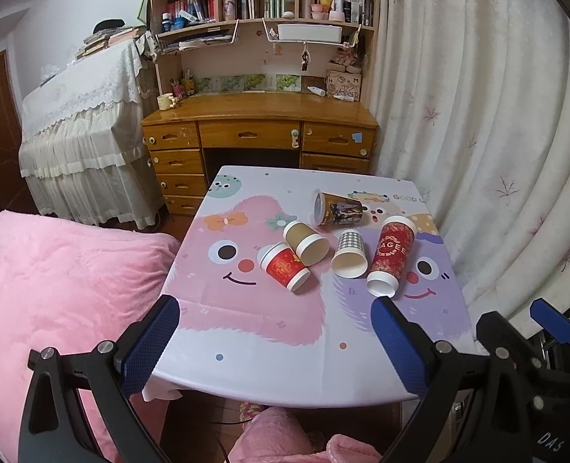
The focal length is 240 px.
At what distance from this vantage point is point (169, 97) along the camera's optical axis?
110.9 centimetres

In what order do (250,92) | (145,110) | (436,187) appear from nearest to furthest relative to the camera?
(436,187), (145,110), (250,92)

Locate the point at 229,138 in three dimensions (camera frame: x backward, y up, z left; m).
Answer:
(-1.113, 0.466, 0.278)

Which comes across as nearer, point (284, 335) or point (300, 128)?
point (284, 335)

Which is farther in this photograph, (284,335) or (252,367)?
(284,335)

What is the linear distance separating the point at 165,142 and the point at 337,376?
130.1 centimetres

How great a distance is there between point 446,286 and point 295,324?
380 millimetres

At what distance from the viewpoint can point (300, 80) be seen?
4.499 ft

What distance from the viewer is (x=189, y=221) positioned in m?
1.503

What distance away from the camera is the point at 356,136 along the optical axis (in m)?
1.055

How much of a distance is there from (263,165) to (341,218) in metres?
0.787

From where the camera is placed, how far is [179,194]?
54.50 inches

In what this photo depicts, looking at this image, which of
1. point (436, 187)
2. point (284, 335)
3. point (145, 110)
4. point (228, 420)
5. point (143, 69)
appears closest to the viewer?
point (284, 335)

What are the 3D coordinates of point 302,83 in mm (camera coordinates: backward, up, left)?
(-1386, 991, -124)

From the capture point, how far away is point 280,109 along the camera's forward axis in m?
1.094

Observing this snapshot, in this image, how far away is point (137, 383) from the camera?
6.4 centimetres

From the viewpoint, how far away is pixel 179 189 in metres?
1.347

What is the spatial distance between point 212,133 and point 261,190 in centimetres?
61.1

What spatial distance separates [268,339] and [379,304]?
0.341 metres

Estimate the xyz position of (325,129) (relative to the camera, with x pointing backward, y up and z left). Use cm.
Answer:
(-105.0, 48.3, -19.3)

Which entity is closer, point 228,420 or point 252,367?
point 252,367

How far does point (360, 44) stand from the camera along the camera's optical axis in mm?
1074

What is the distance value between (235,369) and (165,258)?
1.575 feet
